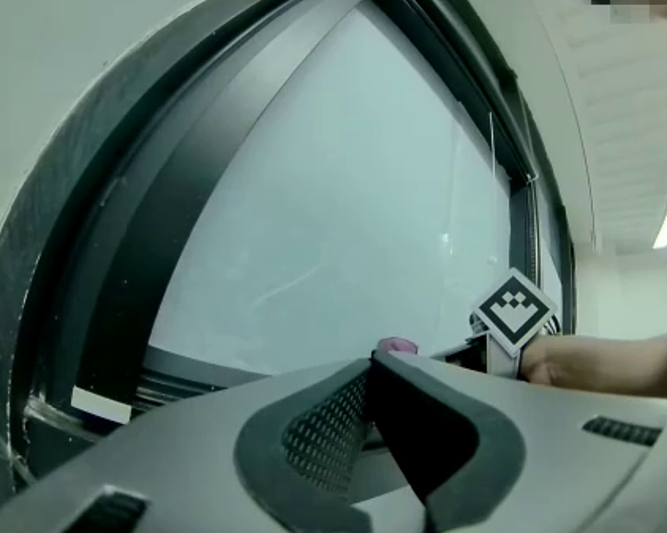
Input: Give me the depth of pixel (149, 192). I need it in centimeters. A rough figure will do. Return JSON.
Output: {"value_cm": 12}
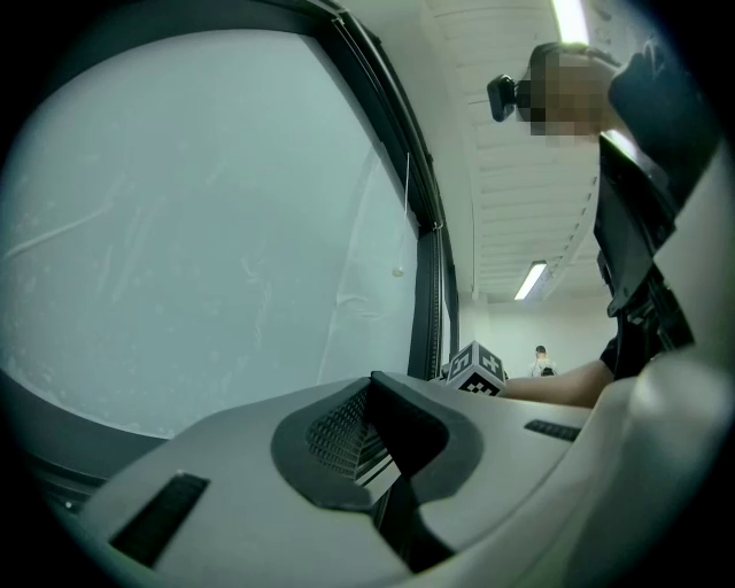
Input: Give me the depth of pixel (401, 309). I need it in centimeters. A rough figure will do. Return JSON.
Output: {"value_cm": 49}
